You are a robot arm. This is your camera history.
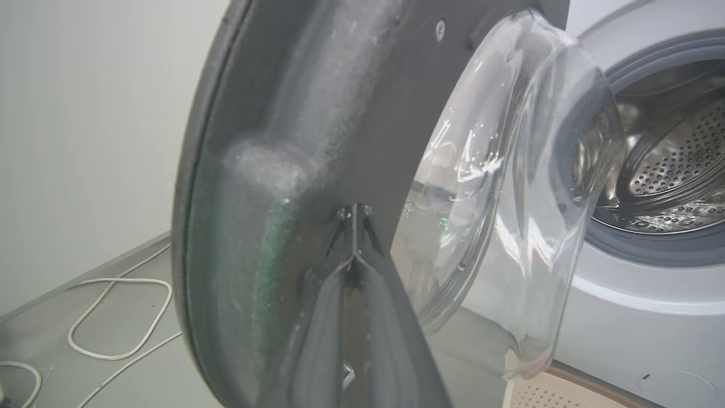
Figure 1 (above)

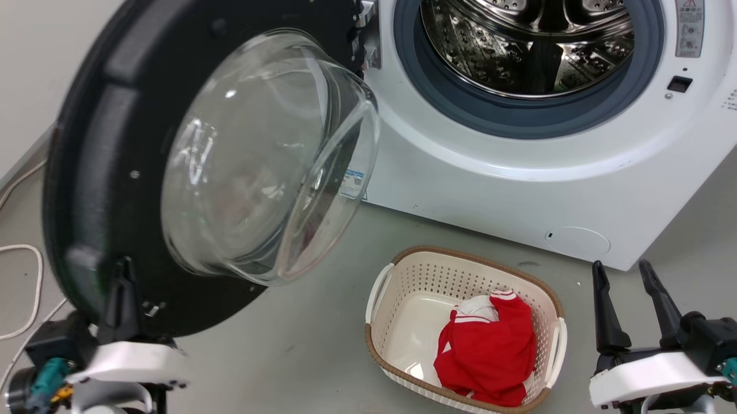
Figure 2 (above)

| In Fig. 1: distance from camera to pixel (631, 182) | 44 cm |
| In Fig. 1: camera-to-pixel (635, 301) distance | 46 cm |
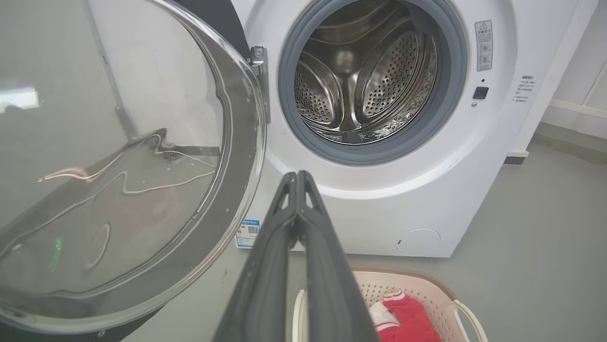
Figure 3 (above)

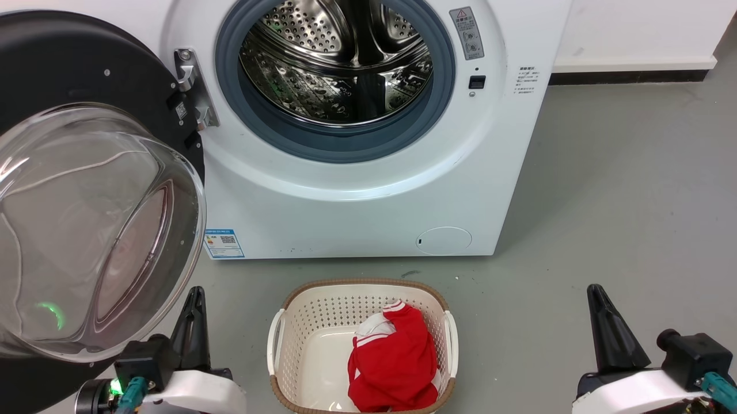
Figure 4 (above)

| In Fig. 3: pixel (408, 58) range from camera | 74 cm |
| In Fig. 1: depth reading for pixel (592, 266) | 49 cm |
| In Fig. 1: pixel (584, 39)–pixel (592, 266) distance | 38 cm |
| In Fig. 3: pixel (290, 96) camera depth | 45 cm |
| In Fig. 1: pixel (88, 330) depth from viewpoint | 64 cm |
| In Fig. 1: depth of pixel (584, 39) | 37 cm |
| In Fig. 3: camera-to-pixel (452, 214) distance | 56 cm |
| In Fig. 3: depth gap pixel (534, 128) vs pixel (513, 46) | 65 cm |
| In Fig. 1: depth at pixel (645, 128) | 39 cm |
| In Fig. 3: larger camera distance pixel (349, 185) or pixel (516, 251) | pixel (516, 251) |
